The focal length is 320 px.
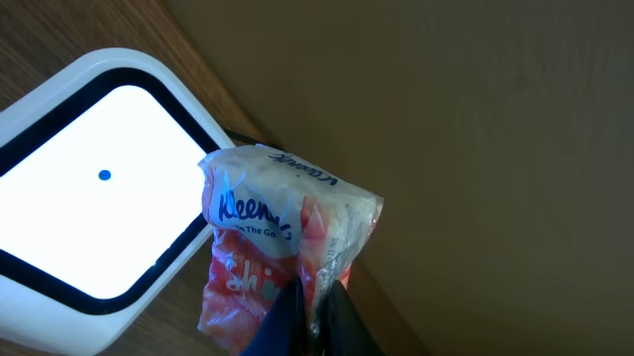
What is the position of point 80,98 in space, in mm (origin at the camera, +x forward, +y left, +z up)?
(114, 84, 28)

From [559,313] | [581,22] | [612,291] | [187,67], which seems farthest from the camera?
[559,313]

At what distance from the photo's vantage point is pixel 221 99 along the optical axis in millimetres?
264

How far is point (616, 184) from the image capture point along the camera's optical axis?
7.77 inches

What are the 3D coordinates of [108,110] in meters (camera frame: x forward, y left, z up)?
(0.121, 0.078, 0.025)

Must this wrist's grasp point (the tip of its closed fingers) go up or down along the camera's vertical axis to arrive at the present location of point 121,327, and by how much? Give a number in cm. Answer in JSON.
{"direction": "down", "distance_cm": 3.0}

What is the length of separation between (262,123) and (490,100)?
0.599 feet

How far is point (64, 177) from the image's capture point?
0.379 feet

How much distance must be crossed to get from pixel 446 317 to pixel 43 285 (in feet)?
1.497

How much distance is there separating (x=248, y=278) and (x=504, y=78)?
0.571ft

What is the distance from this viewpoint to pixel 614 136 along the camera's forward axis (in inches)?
6.98

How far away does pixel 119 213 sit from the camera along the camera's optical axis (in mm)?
129

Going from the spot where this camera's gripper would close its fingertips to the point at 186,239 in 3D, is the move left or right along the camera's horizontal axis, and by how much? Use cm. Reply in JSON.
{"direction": "left", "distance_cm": 5.9}

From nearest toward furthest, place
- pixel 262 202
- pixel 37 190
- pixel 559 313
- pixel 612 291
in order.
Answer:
pixel 262 202 < pixel 37 190 < pixel 612 291 < pixel 559 313

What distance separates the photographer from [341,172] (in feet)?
0.988

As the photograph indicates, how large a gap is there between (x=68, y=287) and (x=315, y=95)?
0.615 feet

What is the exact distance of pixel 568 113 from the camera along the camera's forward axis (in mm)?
178

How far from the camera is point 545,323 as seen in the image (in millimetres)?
351

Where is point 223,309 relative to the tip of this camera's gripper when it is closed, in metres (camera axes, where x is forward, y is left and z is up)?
(0.013, 0.030, -0.010)

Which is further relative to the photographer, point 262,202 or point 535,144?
point 535,144

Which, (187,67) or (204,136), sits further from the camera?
(187,67)

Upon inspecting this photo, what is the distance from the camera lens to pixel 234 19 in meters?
0.222

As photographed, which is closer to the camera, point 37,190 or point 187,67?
point 37,190

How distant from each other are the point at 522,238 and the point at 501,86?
0.150 metres

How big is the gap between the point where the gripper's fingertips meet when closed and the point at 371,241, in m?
0.290

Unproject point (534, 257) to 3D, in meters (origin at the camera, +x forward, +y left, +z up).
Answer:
(0.279, -0.194, -0.071)

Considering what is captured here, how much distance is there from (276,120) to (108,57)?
17.0 centimetres
